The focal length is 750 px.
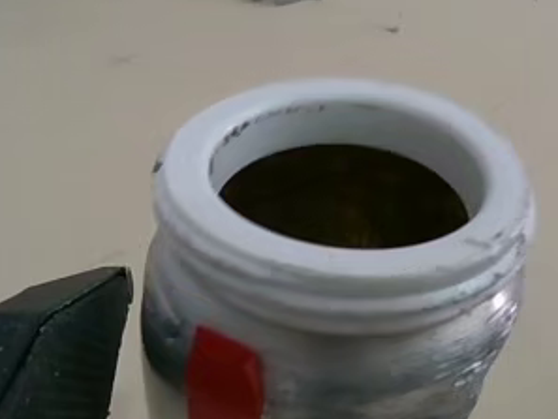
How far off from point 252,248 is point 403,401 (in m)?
0.022

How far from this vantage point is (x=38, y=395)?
71 mm

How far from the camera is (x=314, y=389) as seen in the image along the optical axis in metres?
0.074

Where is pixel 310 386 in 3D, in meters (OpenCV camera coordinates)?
(0.003, 0.018, 0.074)

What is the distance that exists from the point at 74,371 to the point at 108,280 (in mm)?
15

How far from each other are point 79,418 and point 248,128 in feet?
0.131

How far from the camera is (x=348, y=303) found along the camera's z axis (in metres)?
0.070

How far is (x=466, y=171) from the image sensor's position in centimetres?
9.1

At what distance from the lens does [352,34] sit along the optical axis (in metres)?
0.409

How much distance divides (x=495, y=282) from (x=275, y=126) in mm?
36

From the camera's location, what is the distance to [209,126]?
0.093 meters

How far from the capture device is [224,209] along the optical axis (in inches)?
3.13

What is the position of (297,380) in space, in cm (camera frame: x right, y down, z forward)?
(0.2, 1.7, 7.4)

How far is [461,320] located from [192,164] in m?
0.035

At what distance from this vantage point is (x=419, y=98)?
0.096m

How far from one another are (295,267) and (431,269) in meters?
0.013

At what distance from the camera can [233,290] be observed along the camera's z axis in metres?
0.074

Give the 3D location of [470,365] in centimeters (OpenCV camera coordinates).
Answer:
(2.1, 1.7, 8.0)
